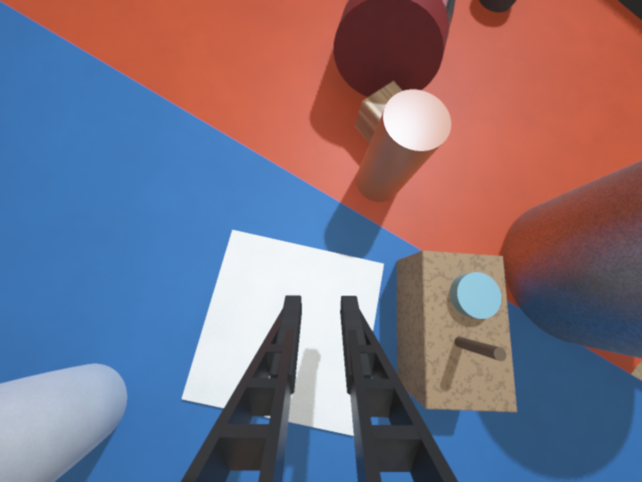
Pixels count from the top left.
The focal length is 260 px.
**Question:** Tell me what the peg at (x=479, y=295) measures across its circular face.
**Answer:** 0.020 meters

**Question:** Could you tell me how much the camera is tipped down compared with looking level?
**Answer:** 78 deg

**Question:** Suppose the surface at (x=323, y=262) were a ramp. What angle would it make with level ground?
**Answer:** 0 deg

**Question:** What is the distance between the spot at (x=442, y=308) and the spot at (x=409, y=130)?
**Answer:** 0.081 meters

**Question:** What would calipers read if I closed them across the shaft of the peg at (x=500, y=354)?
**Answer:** 0.005 meters

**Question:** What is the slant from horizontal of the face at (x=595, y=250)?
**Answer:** 89 deg

